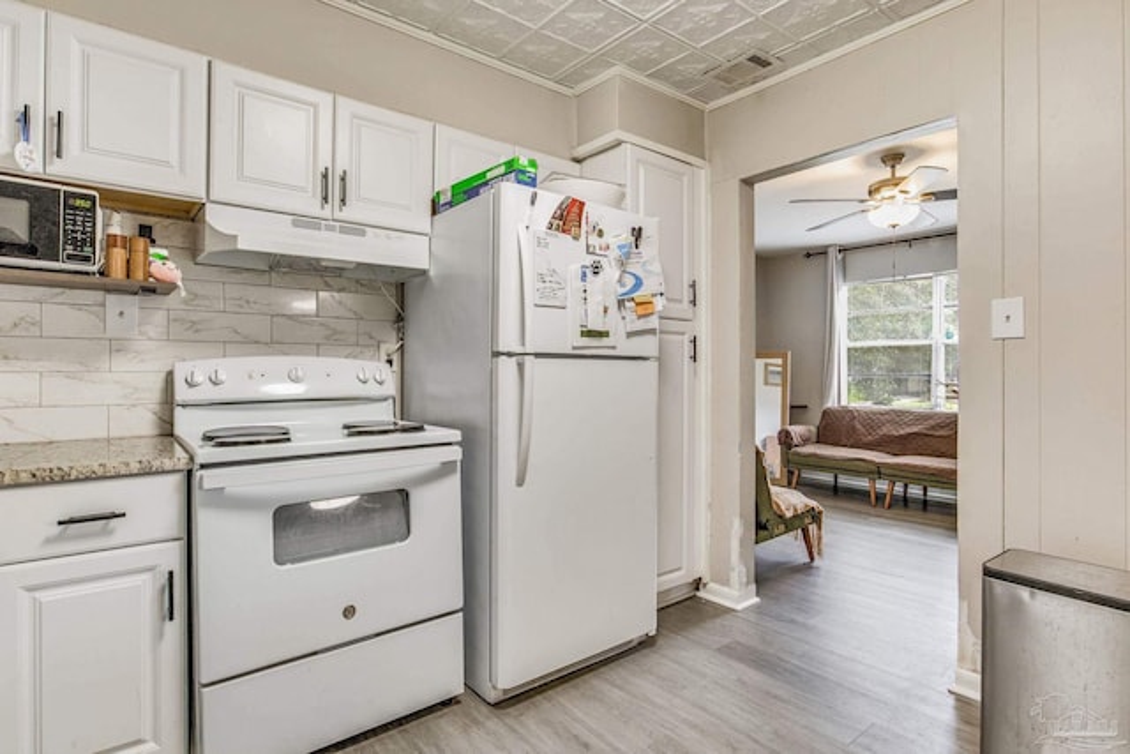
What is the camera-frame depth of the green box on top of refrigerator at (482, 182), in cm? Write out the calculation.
Edges: (432, 196), (537, 168)
True span across the line of sight ≈ 38.6 cm
Span in the image = √((537 - 432)² + (196 - 168)²) = 109 px
Focal length ≈ 610 px
Distance from the camera = focal length · true span / span in the image = 610 · 38.6 / 109 = 216.0 cm
